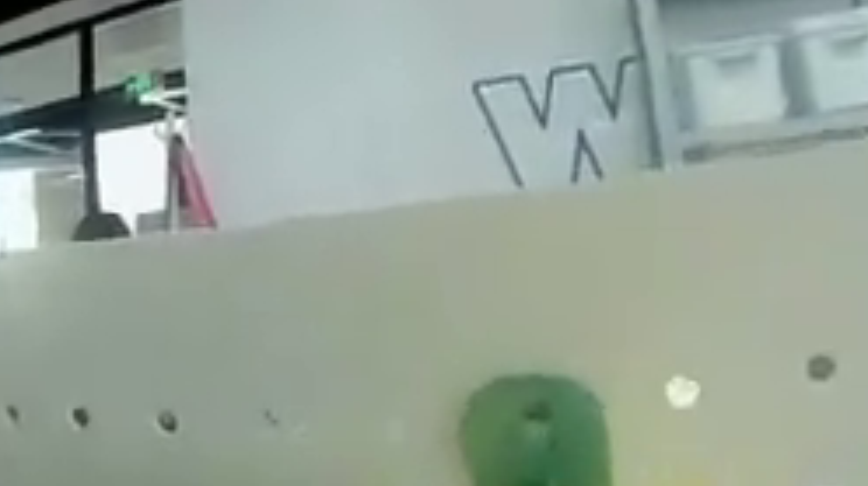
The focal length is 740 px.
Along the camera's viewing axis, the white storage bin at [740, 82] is 1969 mm out.
